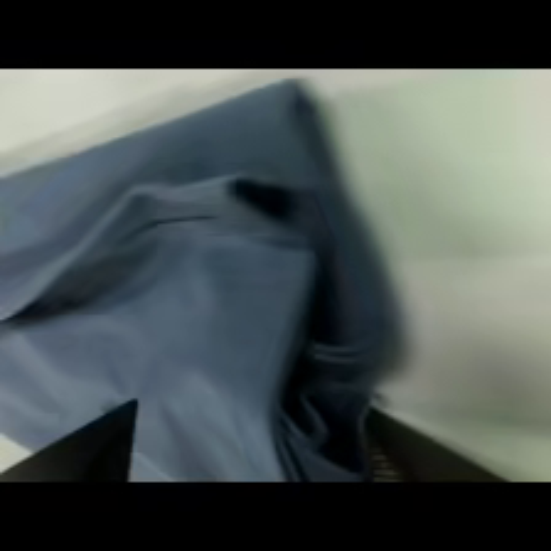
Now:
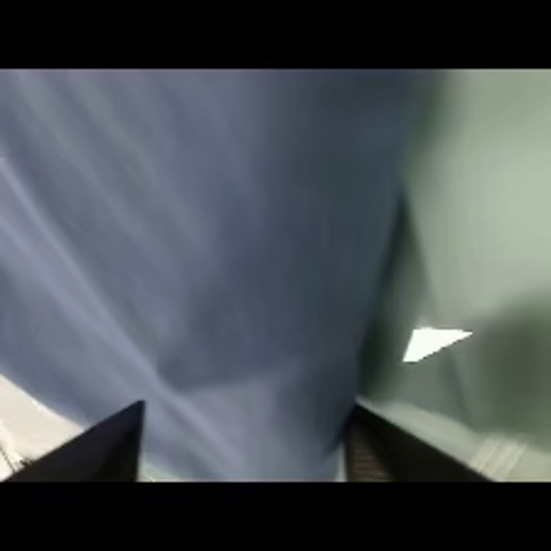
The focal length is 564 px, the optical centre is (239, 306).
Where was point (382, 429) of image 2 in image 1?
on the gripper
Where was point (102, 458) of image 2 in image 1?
on the gripper
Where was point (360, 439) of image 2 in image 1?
on the gripper
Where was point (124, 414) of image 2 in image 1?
on the gripper
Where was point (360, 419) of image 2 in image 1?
on the gripper
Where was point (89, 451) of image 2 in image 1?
on the gripper
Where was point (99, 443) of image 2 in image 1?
on the gripper
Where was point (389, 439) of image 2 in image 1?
on the gripper
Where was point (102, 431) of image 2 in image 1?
on the gripper
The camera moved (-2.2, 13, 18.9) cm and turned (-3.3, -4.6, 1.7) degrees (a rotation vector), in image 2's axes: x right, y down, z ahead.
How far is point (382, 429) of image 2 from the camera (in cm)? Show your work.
Same point in image 1: it moves with the camera, so can't triangulate
Depth by eye ≈ 16.3 cm
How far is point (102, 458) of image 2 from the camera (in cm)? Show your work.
Same point in image 1: it moves with the camera, so can't triangulate
Depth by eye ≈ 14.8 cm
